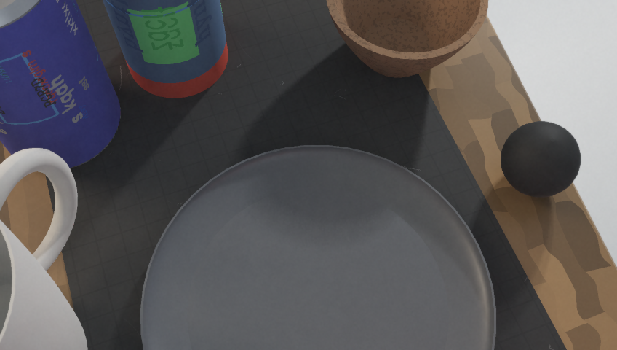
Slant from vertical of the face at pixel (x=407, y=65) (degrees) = 19°
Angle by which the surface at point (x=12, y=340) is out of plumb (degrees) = 0°
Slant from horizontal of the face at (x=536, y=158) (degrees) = 36°
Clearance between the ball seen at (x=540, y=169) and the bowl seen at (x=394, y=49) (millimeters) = 51 millimetres
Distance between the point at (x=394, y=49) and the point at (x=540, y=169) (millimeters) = 119 millimetres
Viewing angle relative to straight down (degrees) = 27°
